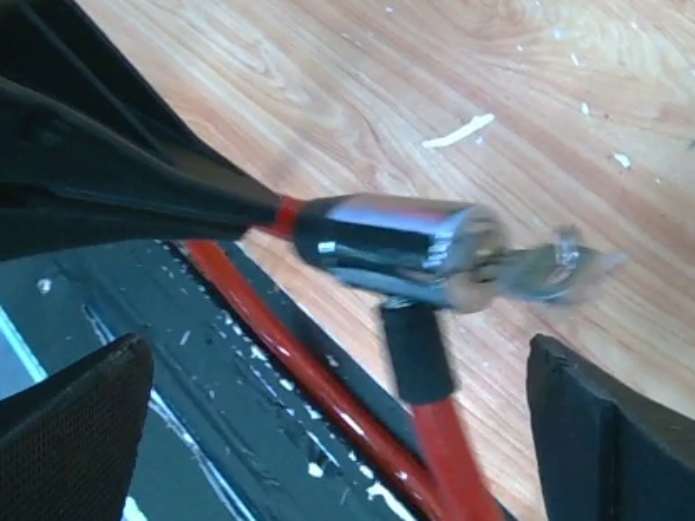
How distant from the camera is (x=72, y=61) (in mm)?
166

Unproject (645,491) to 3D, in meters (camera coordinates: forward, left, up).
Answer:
(0.086, -0.036, -0.028)

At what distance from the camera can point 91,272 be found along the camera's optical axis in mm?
433

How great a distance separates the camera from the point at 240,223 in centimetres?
19.3

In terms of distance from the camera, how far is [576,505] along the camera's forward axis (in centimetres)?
11.3

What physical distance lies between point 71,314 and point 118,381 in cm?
33.2

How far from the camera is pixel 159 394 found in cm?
39.3

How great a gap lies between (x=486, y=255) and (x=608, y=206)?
0.137m

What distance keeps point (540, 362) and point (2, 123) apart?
0.350 ft

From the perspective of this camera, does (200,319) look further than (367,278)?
Yes

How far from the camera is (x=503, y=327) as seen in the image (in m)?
0.293

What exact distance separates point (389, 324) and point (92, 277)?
0.302 meters

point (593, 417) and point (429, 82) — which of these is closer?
point (593, 417)

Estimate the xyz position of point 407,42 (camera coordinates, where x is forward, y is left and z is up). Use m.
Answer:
(0.331, -0.028, 0.100)

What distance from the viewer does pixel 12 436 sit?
0.092 metres

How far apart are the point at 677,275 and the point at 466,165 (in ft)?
0.320

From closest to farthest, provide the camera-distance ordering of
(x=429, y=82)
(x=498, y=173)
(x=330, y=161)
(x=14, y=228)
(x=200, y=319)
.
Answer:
1. (x=14, y=228)
2. (x=498, y=173)
3. (x=429, y=82)
4. (x=330, y=161)
5. (x=200, y=319)

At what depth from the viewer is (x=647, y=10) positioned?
10.77 inches

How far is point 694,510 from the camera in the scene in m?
0.073

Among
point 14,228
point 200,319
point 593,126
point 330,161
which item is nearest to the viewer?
point 14,228

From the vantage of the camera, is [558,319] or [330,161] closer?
[558,319]

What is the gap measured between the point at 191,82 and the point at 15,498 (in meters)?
0.341

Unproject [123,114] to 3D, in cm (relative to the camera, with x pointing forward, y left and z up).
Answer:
(17.1, 5.3, 3.4)
